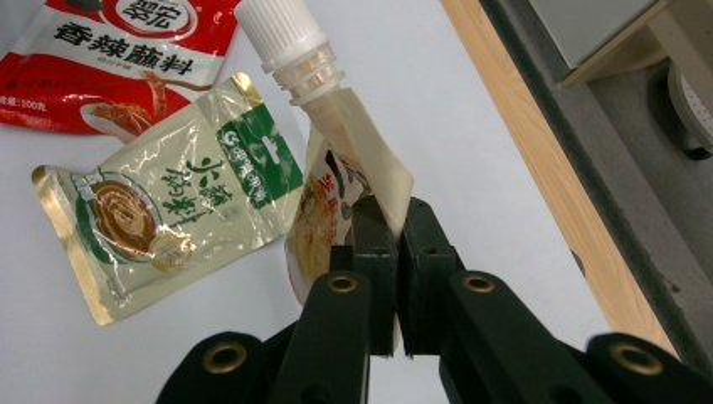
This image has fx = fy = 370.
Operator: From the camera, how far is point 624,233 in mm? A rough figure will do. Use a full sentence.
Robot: Point 624,233 sits 1230 millimetres from the camera.
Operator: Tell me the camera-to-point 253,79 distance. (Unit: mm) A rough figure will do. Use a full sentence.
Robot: Point 253,79 is at a depth of 352 millimetres.
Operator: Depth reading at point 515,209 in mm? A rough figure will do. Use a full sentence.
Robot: From the lens, point 515,209 is about 382 millimetres away.
